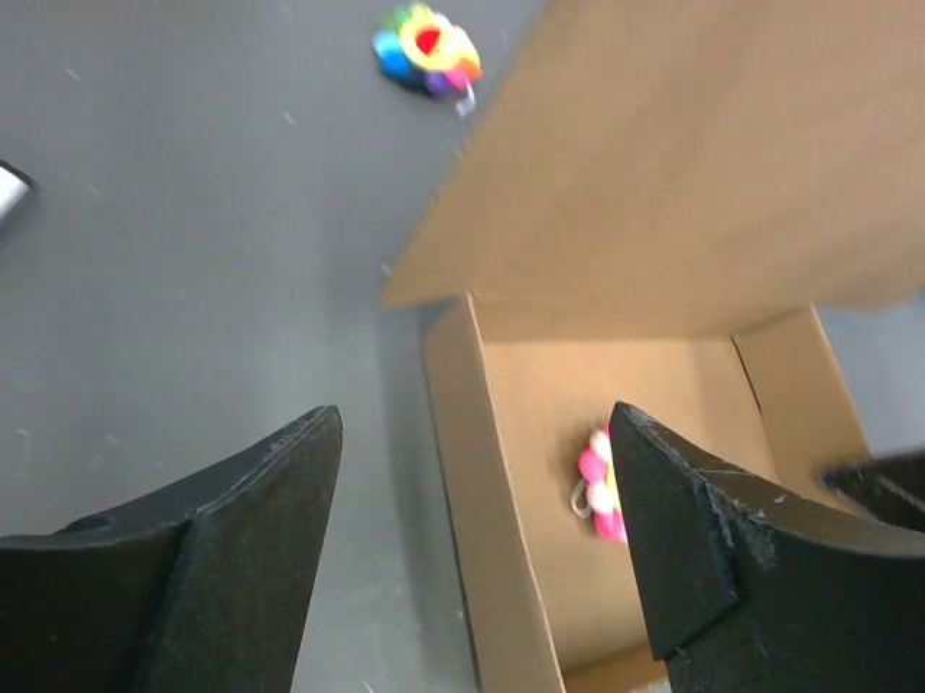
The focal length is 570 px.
Question: Suppose a light puff of air blows the small rainbow toy at (427, 46) slightly toward the camera's left. Do the small rainbow toy at (427, 46) and the flower at (596, 484) end up closer together or further apart?
Answer: further apart

Question: With a gradient filter shading the lower part of the frame, which of the small rainbow toy at (427, 46) or the flower at (596, 484) receives heavier shading?
Answer: the flower

Question: If this image were rotated a full 360 degrees, on which side of the small rainbow toy at (427, 46) would the flower at (596, 484) be, right or left?
Answer: right

